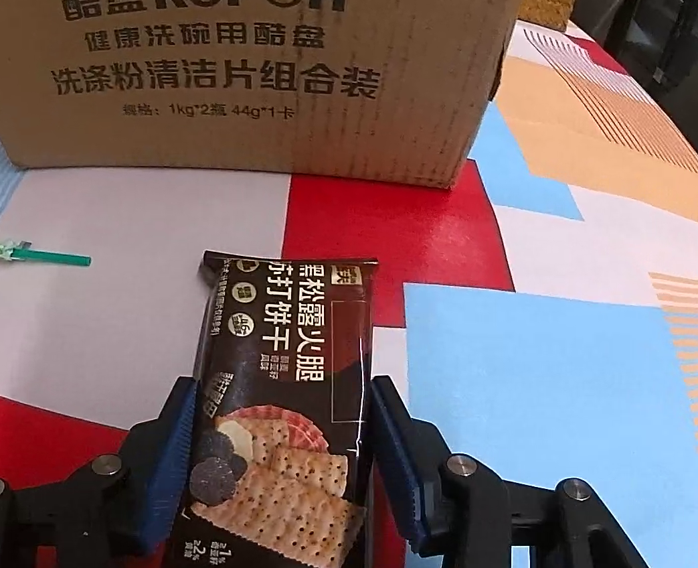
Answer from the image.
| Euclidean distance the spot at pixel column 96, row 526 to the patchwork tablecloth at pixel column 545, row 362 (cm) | 15 |
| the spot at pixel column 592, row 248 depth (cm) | 18 |
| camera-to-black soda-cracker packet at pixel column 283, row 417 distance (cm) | 10 |
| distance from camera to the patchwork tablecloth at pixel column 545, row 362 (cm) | 14 |
